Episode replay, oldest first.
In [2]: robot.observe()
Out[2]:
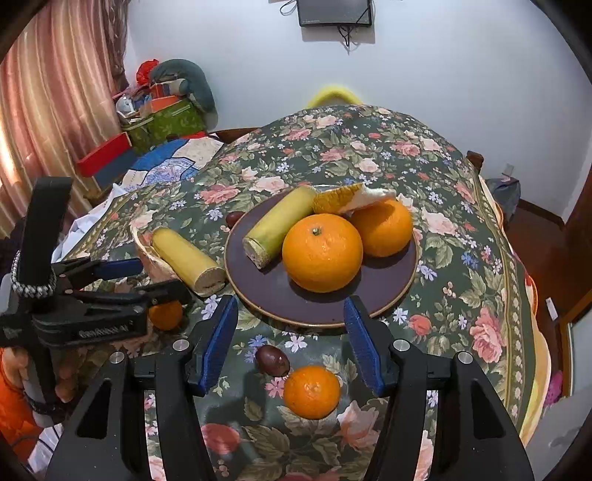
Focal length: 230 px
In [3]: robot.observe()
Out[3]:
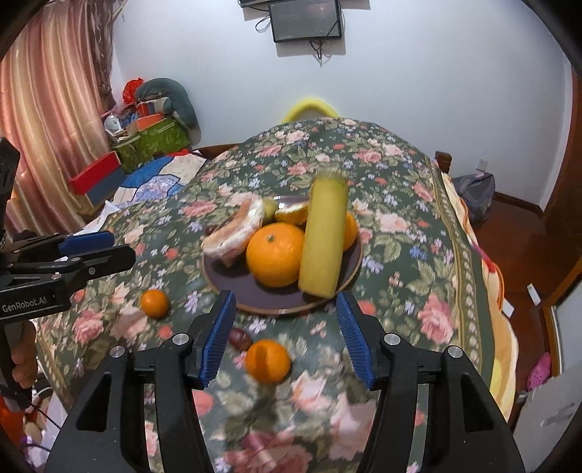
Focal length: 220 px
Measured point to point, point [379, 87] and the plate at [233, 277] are 138 cm apart.
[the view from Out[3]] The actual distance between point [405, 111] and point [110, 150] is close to 214 cm.
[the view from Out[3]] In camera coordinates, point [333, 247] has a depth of 19 cm.
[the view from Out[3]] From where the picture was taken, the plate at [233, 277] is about 26 cm away.
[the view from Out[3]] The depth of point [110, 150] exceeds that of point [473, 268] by 105 cm.
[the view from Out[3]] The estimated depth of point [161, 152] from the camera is 108 cm.
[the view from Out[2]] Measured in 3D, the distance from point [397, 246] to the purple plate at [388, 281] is 3 cm.
